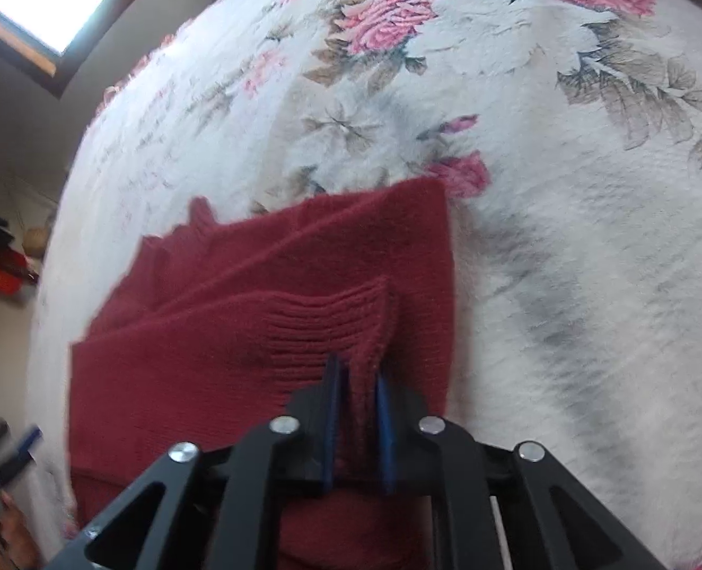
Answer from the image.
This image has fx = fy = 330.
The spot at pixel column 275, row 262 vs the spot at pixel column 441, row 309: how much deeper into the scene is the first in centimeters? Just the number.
5.1
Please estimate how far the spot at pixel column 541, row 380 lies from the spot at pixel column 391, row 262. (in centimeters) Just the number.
8.0
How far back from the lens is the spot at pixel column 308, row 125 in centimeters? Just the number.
22.6
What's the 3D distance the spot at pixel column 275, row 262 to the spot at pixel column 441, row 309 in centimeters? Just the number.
9.6
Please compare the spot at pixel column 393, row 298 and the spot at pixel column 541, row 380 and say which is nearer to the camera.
spot at pixel column 541, row 380
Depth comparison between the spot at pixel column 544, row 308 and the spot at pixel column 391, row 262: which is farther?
spot at pixel column 391, row 262
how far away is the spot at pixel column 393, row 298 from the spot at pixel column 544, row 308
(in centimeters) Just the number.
6.3
